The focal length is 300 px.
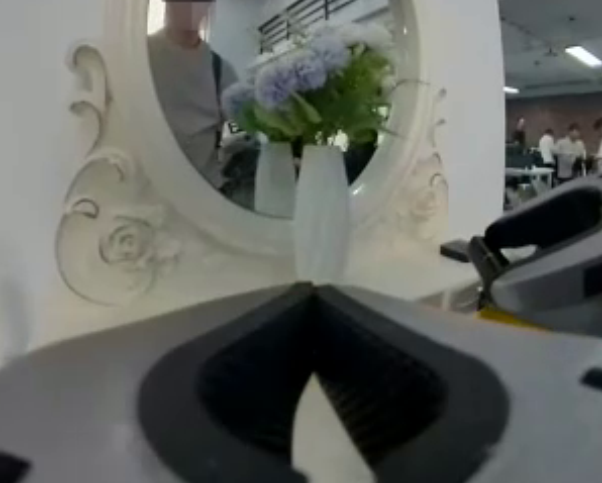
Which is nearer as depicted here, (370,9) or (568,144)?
(370,9)

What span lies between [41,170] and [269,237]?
29.0 centimetres

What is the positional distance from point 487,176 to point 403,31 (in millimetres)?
454

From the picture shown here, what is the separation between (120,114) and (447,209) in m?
0.609

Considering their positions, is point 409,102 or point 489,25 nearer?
point 409,102

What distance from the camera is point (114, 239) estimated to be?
1.074ft

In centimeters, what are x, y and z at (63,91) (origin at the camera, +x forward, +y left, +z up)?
(25.6, 26.3, 14.0)

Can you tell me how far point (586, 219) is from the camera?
0.588 feet

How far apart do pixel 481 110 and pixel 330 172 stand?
548 mm

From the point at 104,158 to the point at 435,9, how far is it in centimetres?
65.1

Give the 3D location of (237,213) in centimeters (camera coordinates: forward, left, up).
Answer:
(39.7, 8.3, 3.5)

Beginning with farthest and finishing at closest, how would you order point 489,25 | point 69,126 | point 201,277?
point 489,25, point 201,277, point 69,126

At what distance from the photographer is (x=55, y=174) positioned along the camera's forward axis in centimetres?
28.4

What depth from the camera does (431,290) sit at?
447 millimetres

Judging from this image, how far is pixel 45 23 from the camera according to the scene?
218 millimetres

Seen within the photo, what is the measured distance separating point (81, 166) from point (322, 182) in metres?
0.277

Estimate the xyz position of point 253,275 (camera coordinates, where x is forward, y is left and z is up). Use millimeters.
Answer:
(442, 66, -49)

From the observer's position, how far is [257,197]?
1.470ft

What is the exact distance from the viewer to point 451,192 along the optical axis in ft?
2.015

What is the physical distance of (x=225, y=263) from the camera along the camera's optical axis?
419 millimetres

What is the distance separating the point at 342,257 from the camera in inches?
15.52

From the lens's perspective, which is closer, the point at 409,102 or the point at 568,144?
the point at 409,102

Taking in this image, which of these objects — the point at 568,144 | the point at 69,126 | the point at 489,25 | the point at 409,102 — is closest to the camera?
the point at 69,126
